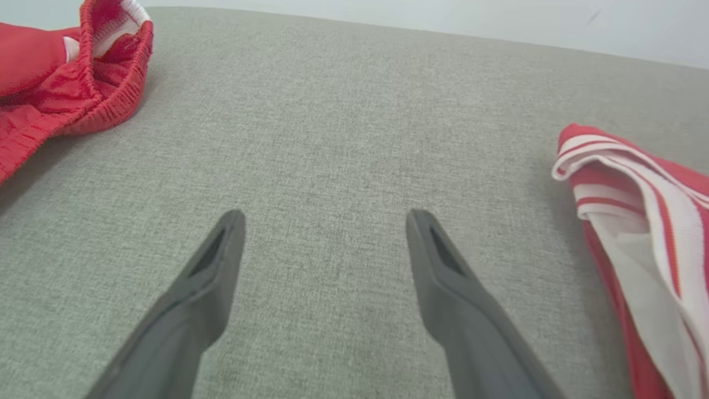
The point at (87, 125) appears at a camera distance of 8 inches.
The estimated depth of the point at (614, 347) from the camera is 6 inches.
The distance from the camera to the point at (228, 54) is 12 inches.
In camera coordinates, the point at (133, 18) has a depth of 10 inches.
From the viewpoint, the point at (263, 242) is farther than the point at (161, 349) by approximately 4 inches.
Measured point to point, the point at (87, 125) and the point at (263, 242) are 5 inches apart.
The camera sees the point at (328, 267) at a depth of 7 inches.
